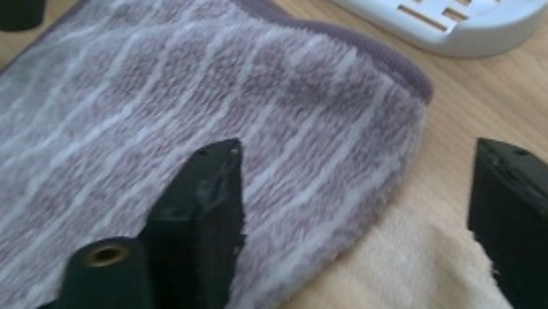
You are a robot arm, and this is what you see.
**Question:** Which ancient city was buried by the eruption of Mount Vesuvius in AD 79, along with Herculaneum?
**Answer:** Pompeii was buried along with Herculaneum in that eruption.

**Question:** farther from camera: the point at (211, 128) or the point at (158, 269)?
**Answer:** The point at (211, 128).

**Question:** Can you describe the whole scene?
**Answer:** A fluffy cloth with pale stripes and a darker edge lies on a light wooden surface. Black gripper fingers reach in from the bottom and right, and part of a white slotted plastic object is visible at the top right.

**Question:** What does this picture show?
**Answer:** It shows a striped cloth lying on a wooden surface, seen between the black fingers of a gripper.

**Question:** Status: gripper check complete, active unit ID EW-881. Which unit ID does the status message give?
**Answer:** The status message gives the unit ID EW-881.

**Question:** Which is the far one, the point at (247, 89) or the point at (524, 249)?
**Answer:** The point at (247, 89).

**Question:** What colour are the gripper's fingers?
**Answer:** The gripper's fingers are black.

